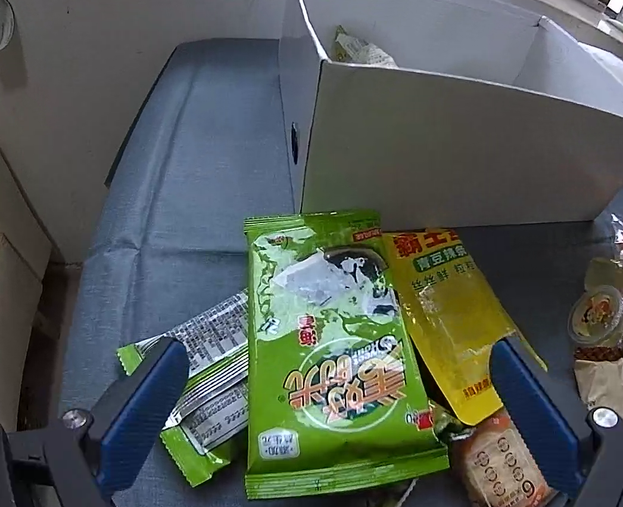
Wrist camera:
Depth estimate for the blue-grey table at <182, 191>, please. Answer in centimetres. Around 24.4 cm.
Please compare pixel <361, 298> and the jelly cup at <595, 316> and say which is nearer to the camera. Pixel <361, 298>.
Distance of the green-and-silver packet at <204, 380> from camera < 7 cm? No.
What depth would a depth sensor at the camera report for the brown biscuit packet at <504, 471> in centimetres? Around 14.3 cm.
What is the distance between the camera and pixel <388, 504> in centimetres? Around 12.8 cm.
